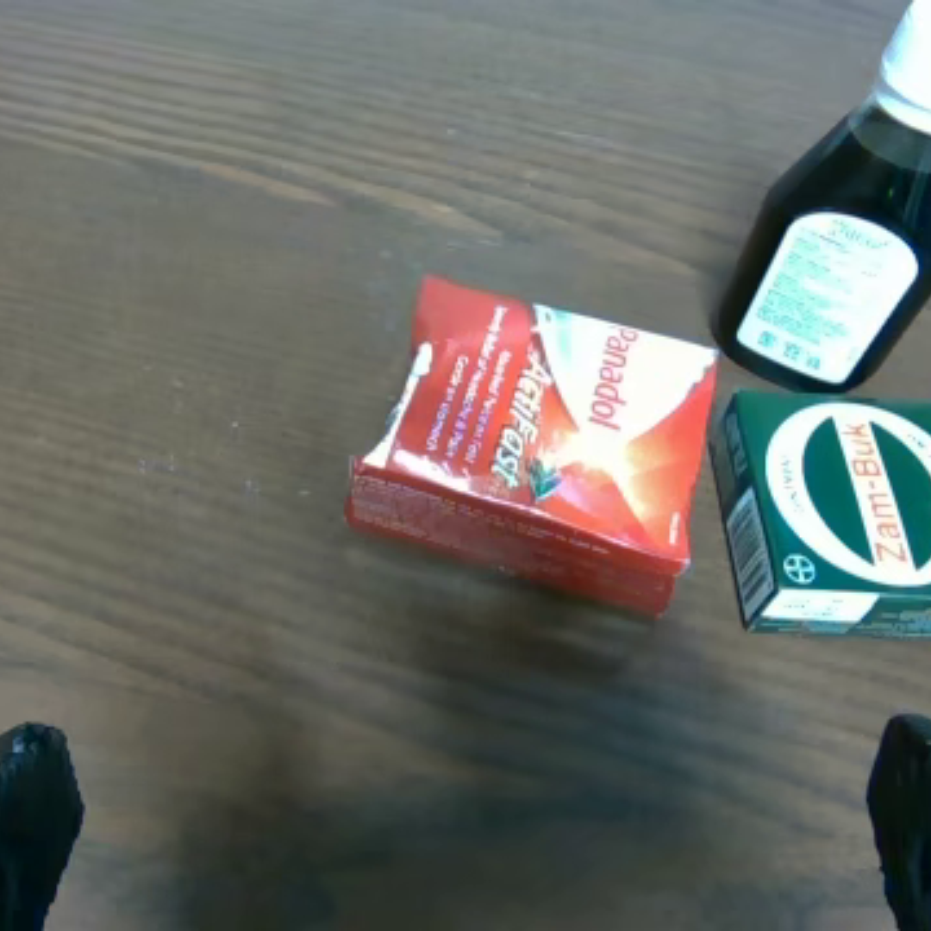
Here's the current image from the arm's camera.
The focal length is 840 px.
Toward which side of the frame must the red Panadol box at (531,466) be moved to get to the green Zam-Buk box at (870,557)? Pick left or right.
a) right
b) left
a
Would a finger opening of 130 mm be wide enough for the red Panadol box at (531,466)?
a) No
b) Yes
b
